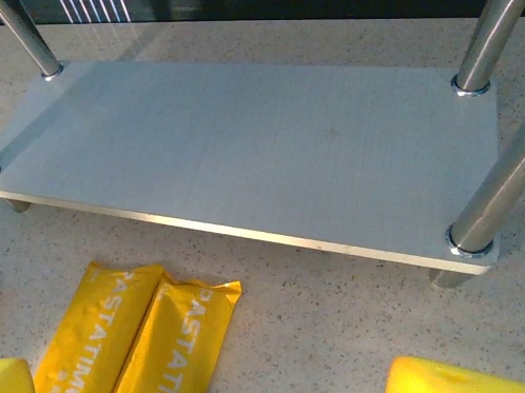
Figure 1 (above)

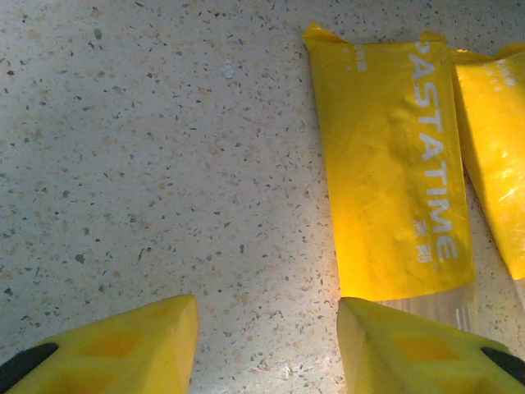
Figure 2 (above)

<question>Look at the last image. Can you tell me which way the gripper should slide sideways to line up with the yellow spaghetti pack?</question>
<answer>Right.</answer>
